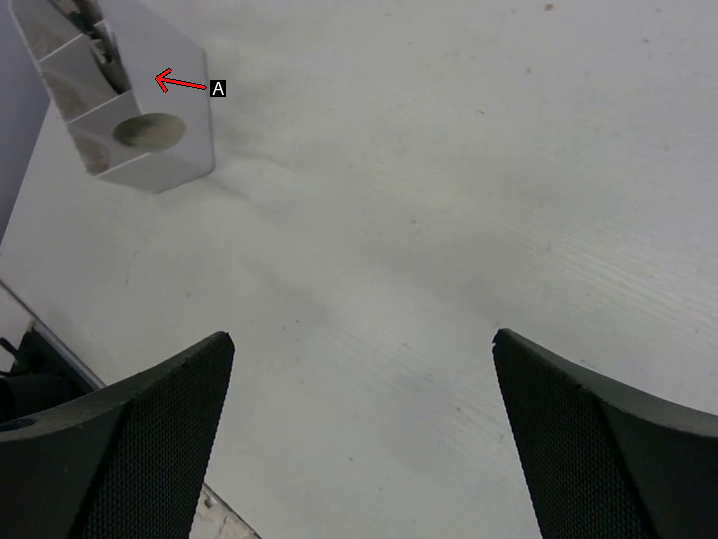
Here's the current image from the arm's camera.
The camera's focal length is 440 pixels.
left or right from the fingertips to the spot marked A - left
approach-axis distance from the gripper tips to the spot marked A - 30.2 cm
